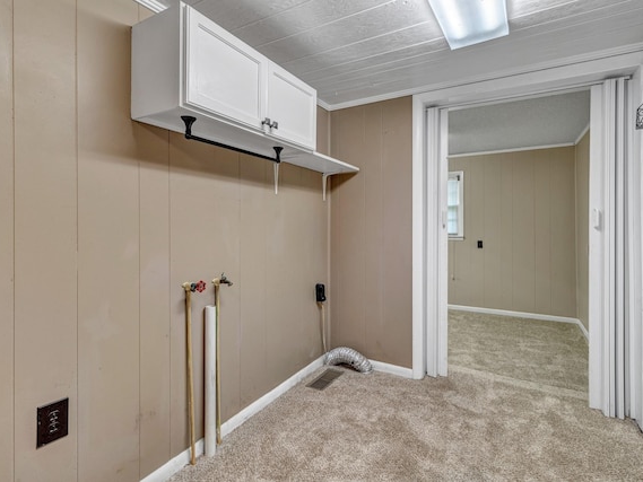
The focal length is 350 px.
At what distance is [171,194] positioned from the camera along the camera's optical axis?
171cm

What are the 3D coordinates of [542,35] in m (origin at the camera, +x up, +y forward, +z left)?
(1.13, 1.98, -1.21)

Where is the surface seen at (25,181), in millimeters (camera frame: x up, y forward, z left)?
(208, 1203, 1026)

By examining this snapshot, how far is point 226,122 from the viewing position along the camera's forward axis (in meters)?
1.58

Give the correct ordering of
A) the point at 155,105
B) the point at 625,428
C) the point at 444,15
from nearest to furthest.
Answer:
the point at 155,105, the point at 444,15, the point at 625,428

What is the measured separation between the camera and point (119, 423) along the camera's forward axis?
1506 mm

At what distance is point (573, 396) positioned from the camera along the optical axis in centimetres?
255

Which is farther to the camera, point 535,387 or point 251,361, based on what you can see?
point 535,387

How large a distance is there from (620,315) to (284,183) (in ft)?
7.71

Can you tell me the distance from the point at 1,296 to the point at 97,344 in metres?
0.39

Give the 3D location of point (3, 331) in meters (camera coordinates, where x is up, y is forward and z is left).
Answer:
(-0.30, 1.16, 1.06)

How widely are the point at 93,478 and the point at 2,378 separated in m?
0.57

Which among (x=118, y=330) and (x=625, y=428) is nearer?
(x=118, y=330)

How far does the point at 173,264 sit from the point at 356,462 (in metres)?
1.37

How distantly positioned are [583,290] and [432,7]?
404cm

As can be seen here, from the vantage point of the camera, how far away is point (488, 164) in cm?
512

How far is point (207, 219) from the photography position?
6.30ft

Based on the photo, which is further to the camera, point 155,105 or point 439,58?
point 439,58

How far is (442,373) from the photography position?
289 cm

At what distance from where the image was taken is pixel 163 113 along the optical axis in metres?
1.45

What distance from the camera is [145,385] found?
1615 millimetres

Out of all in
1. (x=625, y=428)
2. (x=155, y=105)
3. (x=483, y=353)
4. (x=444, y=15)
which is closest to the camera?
(x=155, y=105)

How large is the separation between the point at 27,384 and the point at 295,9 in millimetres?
1917
